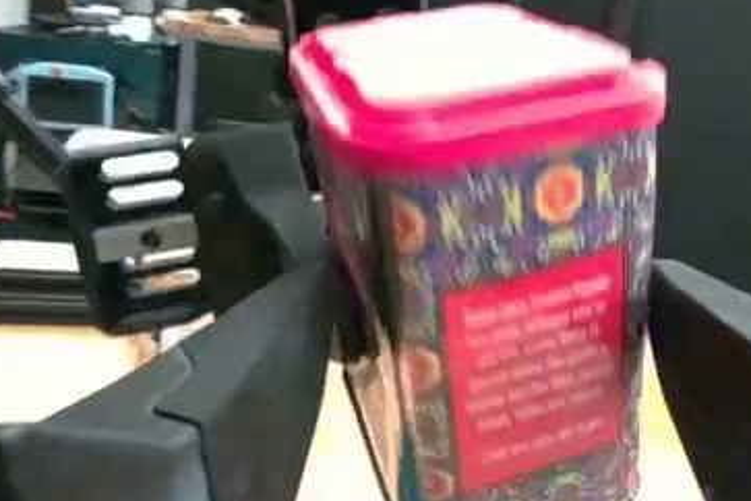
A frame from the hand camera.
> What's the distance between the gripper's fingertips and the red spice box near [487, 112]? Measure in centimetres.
The separation between the fingertips and the red spice box near [487, 112] measures 3.9 cm.
